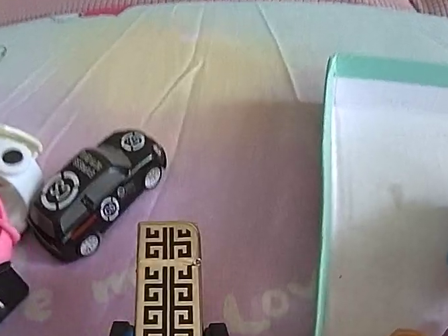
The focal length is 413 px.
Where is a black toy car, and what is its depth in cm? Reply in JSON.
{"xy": [100, 190], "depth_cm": 17.6}
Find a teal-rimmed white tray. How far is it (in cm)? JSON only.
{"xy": [390, 223], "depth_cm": 15.4}
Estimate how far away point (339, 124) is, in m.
0.189
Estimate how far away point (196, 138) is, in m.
0.208
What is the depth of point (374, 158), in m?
0.174
